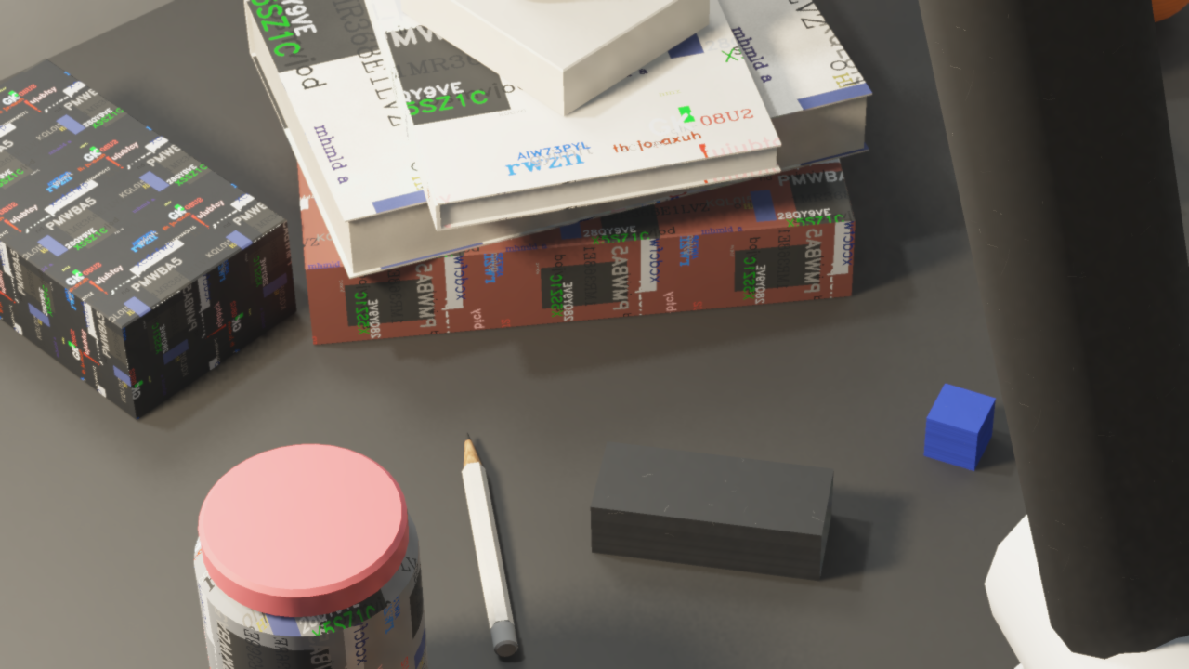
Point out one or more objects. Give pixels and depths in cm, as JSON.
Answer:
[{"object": "block", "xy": [959, 426], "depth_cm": 139.3}, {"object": "jar", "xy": [310, 565], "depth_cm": 119.8}]

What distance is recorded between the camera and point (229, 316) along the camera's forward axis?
4.757ft

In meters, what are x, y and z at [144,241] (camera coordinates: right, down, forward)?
(-0.199, -0.041, 1.437)

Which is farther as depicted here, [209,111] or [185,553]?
[209,111]

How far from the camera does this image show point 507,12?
144.3 cm

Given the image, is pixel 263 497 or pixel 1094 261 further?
pixel 263 497

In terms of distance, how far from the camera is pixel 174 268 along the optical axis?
1.42 m

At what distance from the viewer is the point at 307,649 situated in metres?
1.21

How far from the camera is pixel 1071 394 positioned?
3.470ft

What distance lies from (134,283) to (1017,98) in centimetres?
56.4

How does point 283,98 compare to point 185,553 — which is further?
point 283,98

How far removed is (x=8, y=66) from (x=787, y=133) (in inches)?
20.06

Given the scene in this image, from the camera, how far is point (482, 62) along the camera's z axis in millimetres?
1458

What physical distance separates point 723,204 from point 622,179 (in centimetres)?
7.0

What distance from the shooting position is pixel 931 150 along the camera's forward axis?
1561mm

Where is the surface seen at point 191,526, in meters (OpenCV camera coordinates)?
(-0.172, 0.082, 1.390)

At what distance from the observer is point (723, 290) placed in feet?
4.84

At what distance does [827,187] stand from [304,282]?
24.5 centimetres
